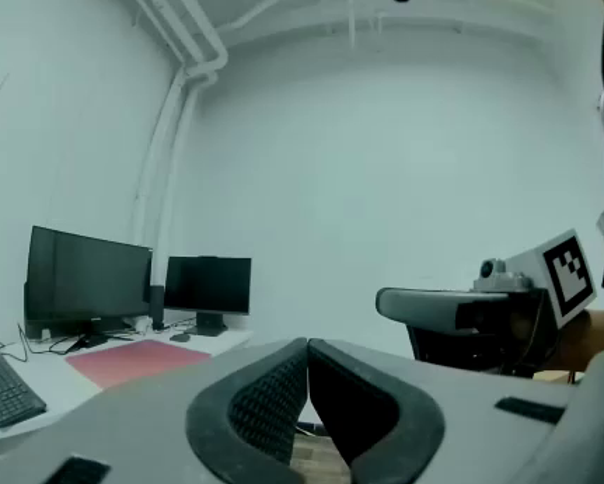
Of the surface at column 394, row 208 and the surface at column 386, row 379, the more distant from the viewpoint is the surface at column 394, row 208.
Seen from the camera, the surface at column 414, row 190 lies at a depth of 128 cm.
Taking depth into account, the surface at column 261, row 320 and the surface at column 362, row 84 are 198 cm apart.
